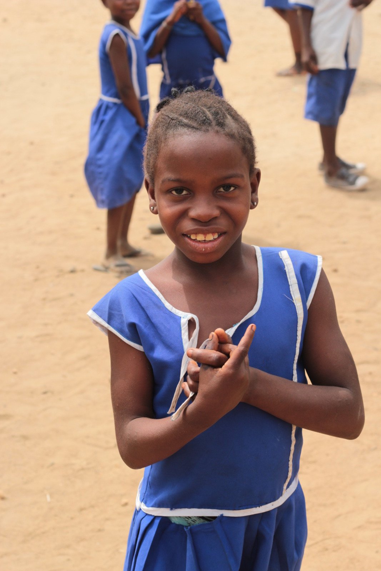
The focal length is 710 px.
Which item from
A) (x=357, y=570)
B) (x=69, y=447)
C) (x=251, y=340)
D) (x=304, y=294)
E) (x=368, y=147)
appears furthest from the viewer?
(x=368, y=147)

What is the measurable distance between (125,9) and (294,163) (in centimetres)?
294

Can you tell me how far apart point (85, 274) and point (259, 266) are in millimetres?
3578

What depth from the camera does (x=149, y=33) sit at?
5227 millimetres

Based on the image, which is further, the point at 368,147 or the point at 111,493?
the point at 368,147

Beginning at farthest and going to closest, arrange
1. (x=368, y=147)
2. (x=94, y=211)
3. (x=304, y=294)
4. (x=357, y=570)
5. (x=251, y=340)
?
1. (x=368, y=147)
2. (x=94, y=211)
3. (x=357, y=570)
4. (x=304, y=294)
5. (x=251, y=340)

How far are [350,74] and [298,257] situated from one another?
503 centimetres

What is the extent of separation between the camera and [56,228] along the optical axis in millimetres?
5801

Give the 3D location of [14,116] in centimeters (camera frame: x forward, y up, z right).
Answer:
(873, 209, -217)

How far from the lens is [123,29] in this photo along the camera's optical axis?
449 centimetres

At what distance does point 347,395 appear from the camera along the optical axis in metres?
1.44

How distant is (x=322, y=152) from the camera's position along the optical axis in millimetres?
7102

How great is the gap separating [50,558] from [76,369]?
132cm

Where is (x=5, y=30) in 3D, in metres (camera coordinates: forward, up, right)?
(12.16, 4.39, -3.18)

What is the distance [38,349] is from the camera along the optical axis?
4098 mm

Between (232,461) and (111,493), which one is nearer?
(232,461)

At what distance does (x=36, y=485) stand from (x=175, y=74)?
3285 millimetres

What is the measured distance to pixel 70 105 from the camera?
29.9 ft

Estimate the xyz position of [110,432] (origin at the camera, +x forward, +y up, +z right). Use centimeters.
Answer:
(336, -70, -38)

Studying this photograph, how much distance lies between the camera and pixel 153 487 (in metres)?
1.49

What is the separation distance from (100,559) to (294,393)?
5.36 feet

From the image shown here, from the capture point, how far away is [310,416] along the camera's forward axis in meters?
1.41

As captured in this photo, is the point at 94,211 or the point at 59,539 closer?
the point at 59,539
